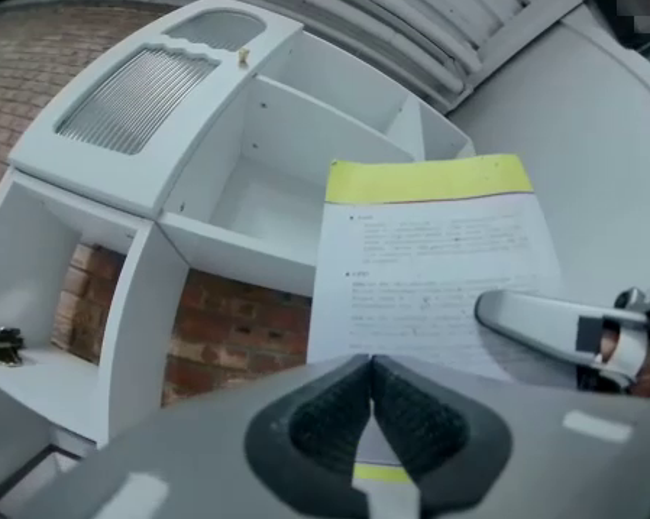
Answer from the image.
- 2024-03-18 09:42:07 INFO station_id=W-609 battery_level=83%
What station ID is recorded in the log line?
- W-609
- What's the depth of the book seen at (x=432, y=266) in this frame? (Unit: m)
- About 0.139 meters.
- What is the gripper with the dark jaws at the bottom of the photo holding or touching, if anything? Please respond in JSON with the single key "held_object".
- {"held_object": "thin yellow-and-white book"}
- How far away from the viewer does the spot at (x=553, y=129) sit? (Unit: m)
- About 0.525 meters.
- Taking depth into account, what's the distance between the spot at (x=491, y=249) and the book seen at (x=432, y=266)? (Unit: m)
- About 0.046 meters.
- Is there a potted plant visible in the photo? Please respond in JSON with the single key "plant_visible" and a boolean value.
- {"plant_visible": false}
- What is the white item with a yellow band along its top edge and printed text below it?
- A thin book or booklet
